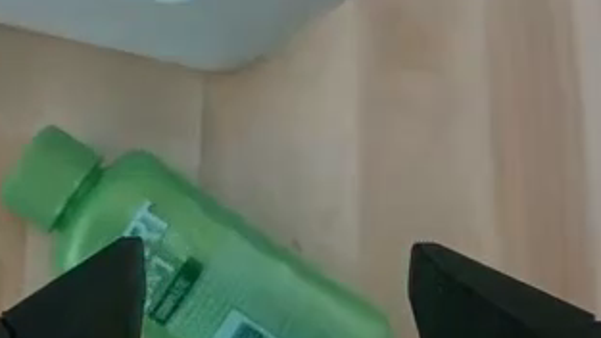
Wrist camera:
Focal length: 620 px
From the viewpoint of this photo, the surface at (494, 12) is 207 mm away.
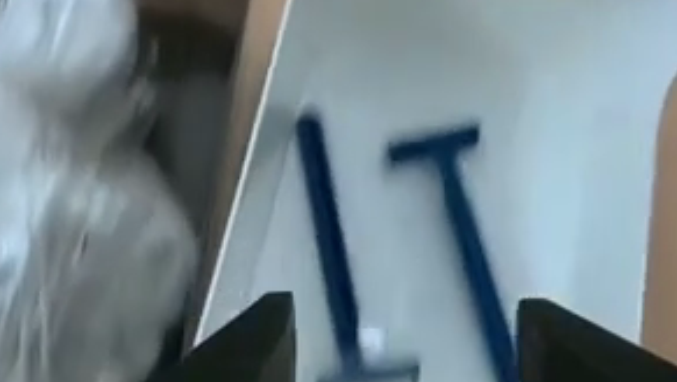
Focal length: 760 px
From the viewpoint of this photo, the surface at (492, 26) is 305 mm away.
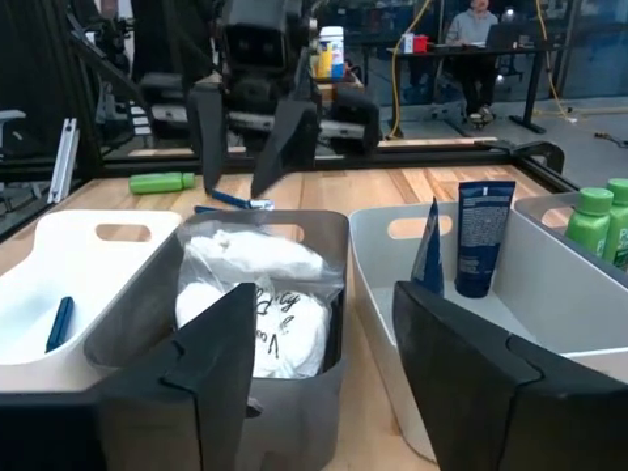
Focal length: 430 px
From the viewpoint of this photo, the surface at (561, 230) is 381 mm away.
